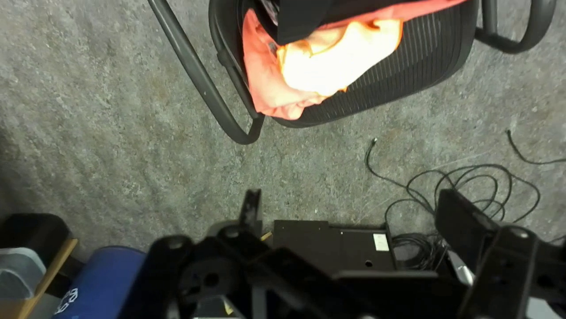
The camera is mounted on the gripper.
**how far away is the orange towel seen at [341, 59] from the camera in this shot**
65cm.

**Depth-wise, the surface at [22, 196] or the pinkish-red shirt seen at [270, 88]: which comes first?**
The pinkish-red shirt seen at [270, 88].

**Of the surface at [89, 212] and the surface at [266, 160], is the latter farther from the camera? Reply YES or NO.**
NO.

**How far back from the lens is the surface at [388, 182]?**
155cm.

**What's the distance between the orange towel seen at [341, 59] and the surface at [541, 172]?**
131cm.

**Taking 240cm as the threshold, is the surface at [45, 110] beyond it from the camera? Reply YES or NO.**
NO.

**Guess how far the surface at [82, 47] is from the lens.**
129cm.

